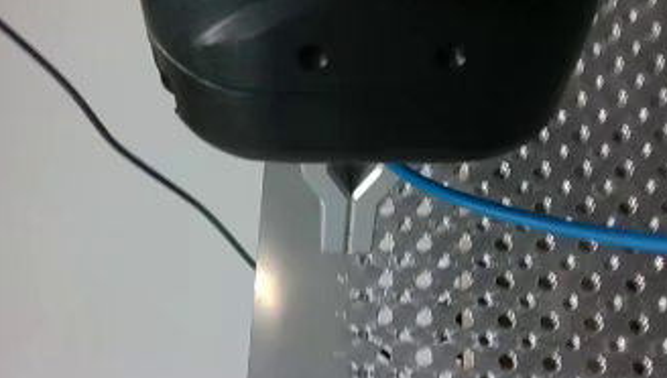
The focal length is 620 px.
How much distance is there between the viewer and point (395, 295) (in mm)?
326

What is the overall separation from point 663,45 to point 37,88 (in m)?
0.41

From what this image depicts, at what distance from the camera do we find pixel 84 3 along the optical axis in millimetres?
447

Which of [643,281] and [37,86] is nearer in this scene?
[643,281]

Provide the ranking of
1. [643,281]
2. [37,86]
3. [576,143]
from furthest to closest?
1. [37,86]
2. [576,143]
3. [643,281]

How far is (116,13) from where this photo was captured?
1.440 ft

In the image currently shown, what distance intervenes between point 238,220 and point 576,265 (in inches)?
7.49

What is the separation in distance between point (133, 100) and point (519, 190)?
0.25m

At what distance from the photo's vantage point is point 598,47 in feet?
1.15

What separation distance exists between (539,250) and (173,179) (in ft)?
0.72

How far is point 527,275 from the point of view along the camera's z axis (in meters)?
0.32

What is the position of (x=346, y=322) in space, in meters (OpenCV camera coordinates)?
(0.007, 0.071, 0.326)

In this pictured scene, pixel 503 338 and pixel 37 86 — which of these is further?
pixel 37 86

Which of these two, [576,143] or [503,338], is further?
[576,143]

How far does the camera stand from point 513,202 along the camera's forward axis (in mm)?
332

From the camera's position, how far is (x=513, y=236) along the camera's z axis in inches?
12.82

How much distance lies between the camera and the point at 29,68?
45.9 centimetres

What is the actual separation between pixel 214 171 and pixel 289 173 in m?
0.06

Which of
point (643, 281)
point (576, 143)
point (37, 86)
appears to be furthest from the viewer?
point (37, 86)

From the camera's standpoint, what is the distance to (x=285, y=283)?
33.8 cm

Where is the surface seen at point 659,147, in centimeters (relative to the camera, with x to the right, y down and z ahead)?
(16.7, -2.1, 32.8)

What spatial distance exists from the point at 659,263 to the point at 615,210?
0.106 feet

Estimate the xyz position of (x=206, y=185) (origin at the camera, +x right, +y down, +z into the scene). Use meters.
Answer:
(-0.080, -0.002, 0.383)
